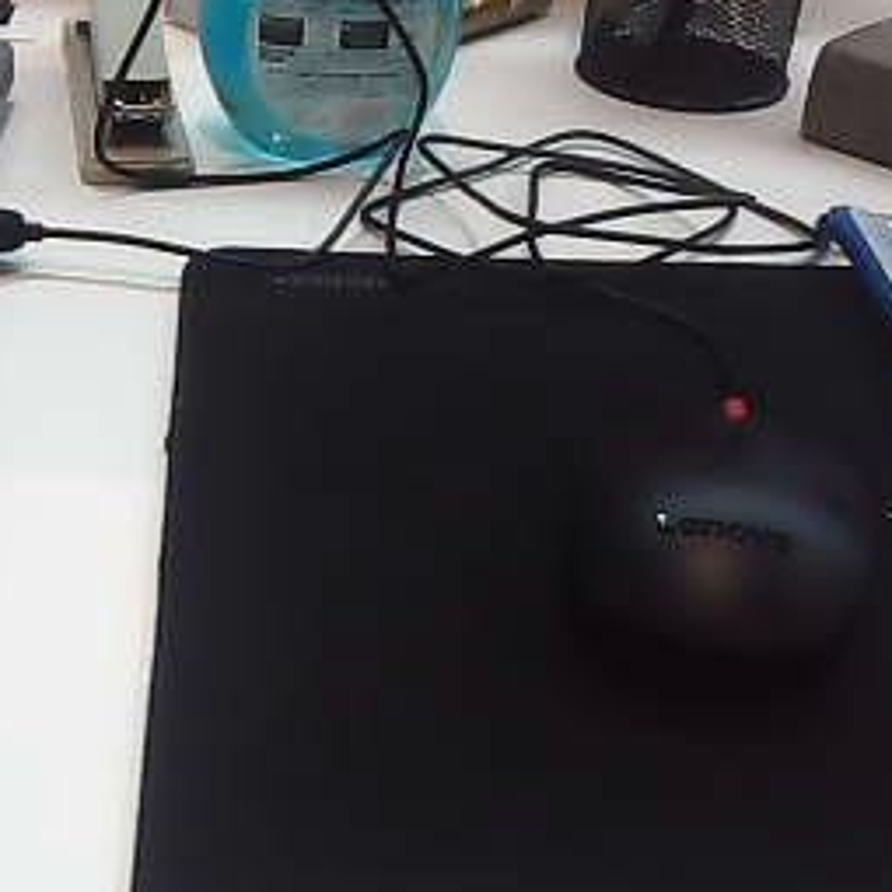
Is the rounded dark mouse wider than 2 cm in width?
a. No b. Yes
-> b
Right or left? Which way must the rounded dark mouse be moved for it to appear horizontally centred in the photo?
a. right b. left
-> b
